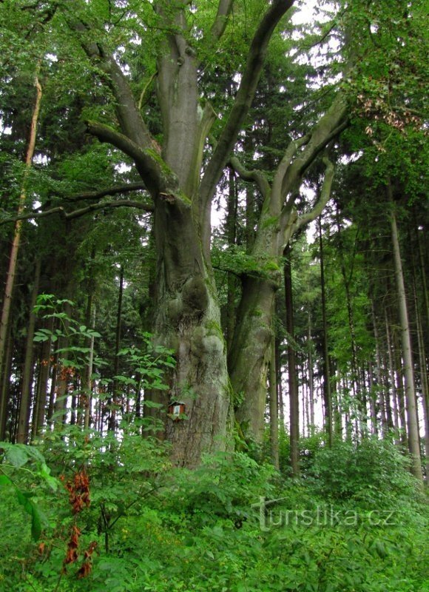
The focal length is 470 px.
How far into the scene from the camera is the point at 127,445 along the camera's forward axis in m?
3.48

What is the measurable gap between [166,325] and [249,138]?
9.75 meters

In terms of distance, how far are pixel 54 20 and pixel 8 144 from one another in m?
7.02

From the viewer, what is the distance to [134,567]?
3164mm

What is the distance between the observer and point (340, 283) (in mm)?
18938

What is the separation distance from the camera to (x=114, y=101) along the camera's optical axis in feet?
26.6

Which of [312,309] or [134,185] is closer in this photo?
[134,185]

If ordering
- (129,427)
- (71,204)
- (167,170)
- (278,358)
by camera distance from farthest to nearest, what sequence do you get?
(278,358), (71,204), (167,170), (129,427)

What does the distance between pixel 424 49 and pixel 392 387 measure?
1525 cm

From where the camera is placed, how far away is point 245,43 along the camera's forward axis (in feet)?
34.6

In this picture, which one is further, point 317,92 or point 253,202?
point 253,202

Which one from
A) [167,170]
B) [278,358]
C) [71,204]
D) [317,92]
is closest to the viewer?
[167,170]

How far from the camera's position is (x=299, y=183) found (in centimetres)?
1137

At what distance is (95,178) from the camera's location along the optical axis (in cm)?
1023

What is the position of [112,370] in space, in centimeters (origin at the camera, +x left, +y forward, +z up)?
(510, 2338, -370)

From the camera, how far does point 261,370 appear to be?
8992 mm

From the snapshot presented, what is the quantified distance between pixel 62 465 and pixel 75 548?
682mm

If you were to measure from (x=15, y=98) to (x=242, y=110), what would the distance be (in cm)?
1044

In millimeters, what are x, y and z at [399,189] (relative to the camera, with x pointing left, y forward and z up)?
(-5698, 14438, 3264)

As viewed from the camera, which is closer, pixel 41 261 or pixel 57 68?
pixel 57 68

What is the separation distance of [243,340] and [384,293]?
11.1m

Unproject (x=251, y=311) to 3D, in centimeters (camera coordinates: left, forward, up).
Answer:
(-75, 946, -31)

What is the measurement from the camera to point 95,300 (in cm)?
1839
